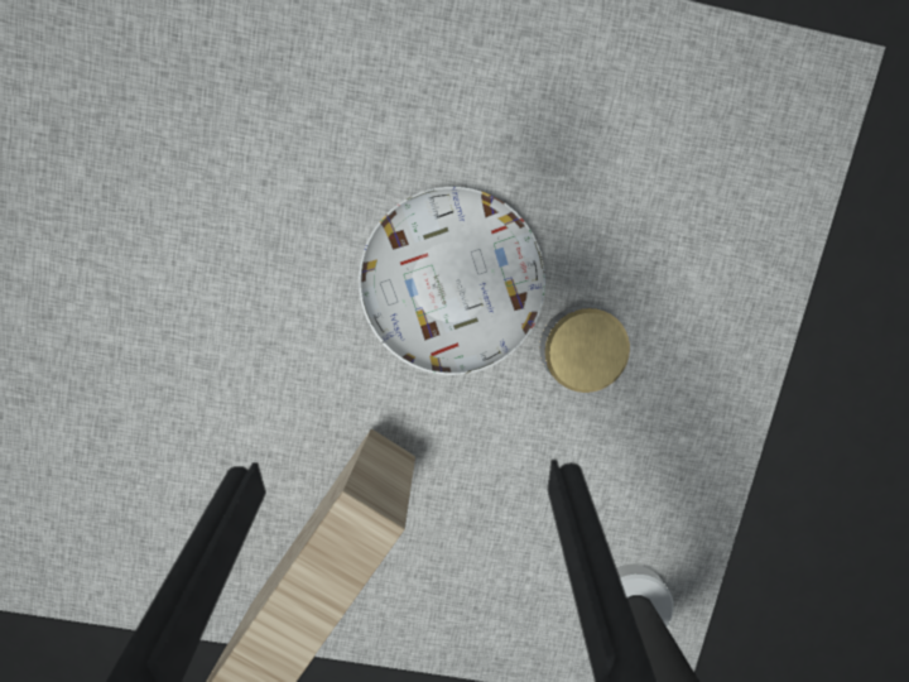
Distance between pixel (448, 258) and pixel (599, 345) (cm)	17.3 centimeters
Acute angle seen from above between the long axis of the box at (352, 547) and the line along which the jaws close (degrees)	55°
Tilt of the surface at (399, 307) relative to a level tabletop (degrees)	27°
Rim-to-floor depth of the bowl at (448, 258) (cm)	4.5 centimeters
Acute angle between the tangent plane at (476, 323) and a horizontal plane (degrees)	23°
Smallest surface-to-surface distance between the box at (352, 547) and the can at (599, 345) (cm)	16.9 centimeters
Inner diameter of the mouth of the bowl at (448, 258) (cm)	17.0 centimeters
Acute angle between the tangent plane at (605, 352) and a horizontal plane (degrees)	0°
